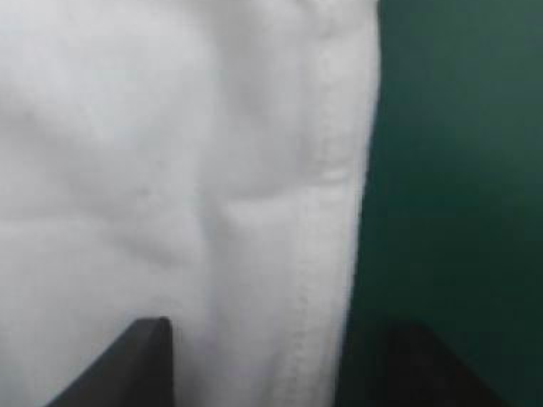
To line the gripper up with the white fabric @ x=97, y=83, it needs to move 3 centimeters to the left.
